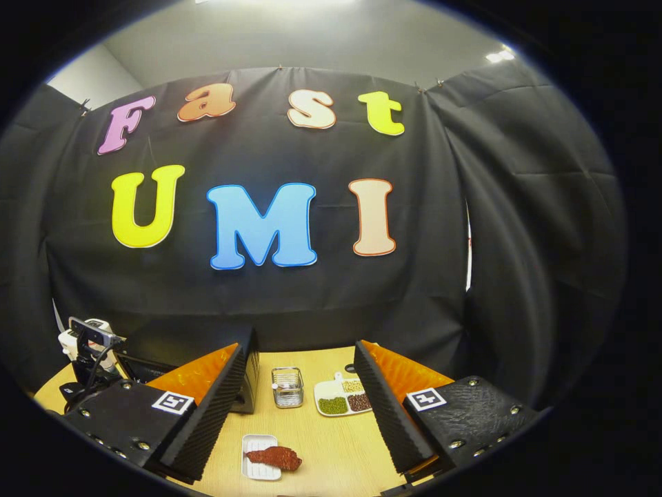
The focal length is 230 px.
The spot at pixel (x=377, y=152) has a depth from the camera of seven hundred fifty-three millimetres.
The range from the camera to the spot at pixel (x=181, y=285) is five hundred seventy-eight millimetres.
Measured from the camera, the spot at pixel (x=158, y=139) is five hundred twenty-one millimetres away.
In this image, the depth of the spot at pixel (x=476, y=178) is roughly seven hundred fourteen millimetres.
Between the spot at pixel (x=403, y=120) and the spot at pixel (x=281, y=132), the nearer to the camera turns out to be the spot at pixel (x=281, y=132).
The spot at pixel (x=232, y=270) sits six hundred twenty-five millimetres from the camera.
